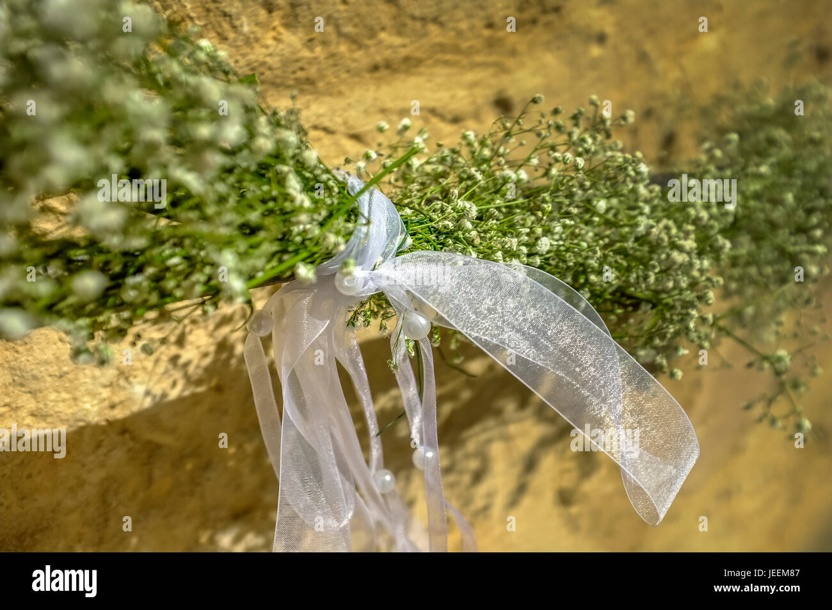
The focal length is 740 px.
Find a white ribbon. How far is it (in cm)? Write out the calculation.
Pixel: (485, 318)
Edge pixels: (252, 388), (658, 385)
Apparent size = √((658 − 252)² + (388 − 385)²) = 406 px
Actual size ≈ 13.1 cm
Distance = focal length × actual size / apparent size = 740 × 13.1 / 406 = 23.9 cm
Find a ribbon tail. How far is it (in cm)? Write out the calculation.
Pixel: (560, 363)
Edge pixels: (421, 251), (688, 471)
Apparent size = √((688 − 421)² + (471 − 251)²) = 346 px
Actual size ≈ 10.9 cm
Distance = focal length × actual size / apparent size = 740 × 10.9 / 346 = 23.3 cm
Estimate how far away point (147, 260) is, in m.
0.17
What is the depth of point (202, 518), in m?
0.31
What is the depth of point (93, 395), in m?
0.29
